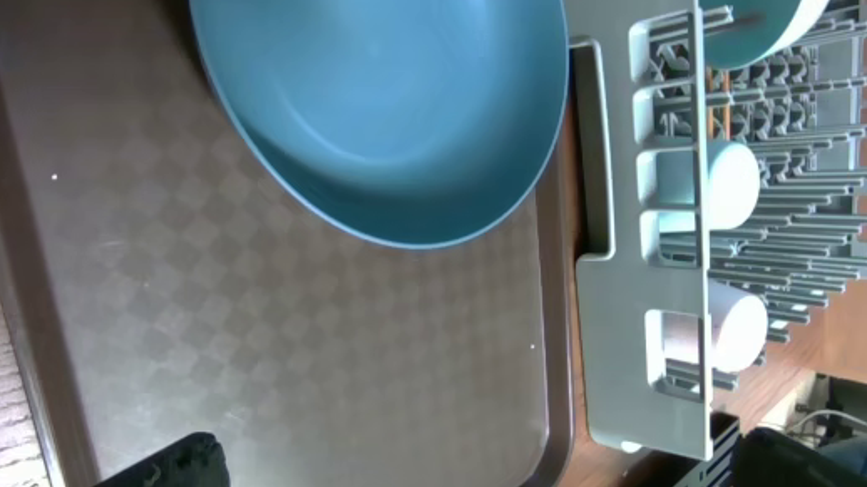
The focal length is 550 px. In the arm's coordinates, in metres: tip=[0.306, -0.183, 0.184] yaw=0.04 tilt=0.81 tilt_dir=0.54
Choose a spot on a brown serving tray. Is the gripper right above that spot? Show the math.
Brown serving tray: at (271, 367)
Spot straight below the gripper: (177, 309)
Error right in the image ≈ 0.040 m
Error up in the image ≈ -0.033 m
Image right, in the arm's axes = (cos(yaw), sin(yaw)) = (cos(0.04), sin(0.04)) = (0.999, 0.040)
Image up, in the arm's axes = (-sin(yaw), cos(yaw)) = (-0.040, 0.999)
Move = error right · image right + error up · image up = 0.040 · (0.999, 0.040) + (-0.033) · (-0.040, 0.999) = (0.041, -0.031) m
Goal = tip + move = (0.306, -0.183) + (0.041, -0.031) = (0.347, -0.214) m
Distance to move = √(0.041² + (-0.031)²) = 0.051 m
Lined up (within 0.02 m)? 0.051 ≥ 0.02, so no
